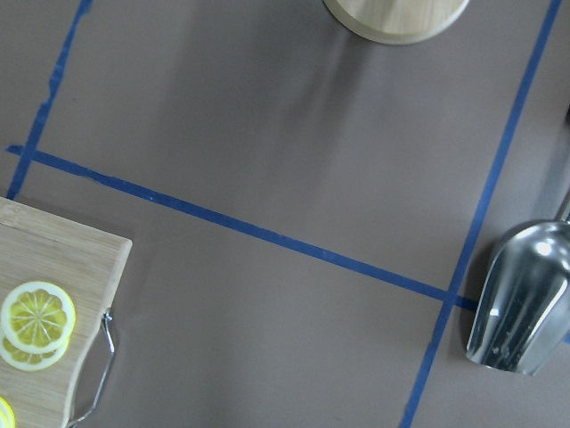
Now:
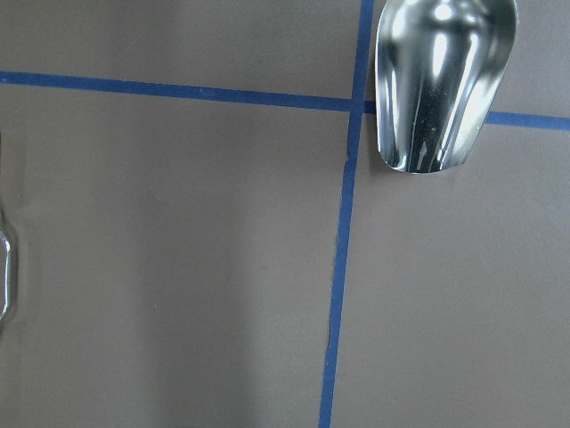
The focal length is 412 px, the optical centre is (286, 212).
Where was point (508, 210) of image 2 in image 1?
[551, 413]
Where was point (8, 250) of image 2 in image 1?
[108, 352]
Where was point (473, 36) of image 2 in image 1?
[564, 280]
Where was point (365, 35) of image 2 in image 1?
[471, 242]
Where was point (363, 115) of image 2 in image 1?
[453, 307]
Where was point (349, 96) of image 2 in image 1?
[446, 288]
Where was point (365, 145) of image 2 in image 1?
[449, 332]
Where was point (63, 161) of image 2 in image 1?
[184, 283]
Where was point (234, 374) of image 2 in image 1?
out of view
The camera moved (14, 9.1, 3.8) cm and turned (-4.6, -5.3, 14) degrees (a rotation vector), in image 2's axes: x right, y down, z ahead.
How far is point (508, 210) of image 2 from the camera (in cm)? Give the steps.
Same point in image 1: (551, 413)
Lens distortion: small
With the camera's turn undone = (551, 413) rotated by (4.6, 5.3, -14) degrees = (639, 310)
Disparity in x = 639 - 508 = 131 px
Pixels from centre = 639 - 286 = 353 px
Depth = (focal length × move right - pixels from centre × move ahead) / disparity = (412 × 14 - 353 × 3.8) / 131 = (5768 - 1341.4) / 131 = 4426.6 / 131 = 33.8 cm
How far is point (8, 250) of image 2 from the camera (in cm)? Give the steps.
Same point in image 1: (108, 352)
Lens distortion: small
With the camera's turn undone = (108, 352) rotated by (4.6, 5.3, -14) degrees = (188, 345)
Disparity in x = 188 - 8 = 180 px
Pixels from centre = 188 - 286 = -98 px
Depth = (focal length × move right - pixels from centre × move ahead) / disparity = (412 × 14 - (-98) × 3.8) / 180 = (5768 - (-372.4)) / 180 = 6140.4 / 180 = 34.1 cm
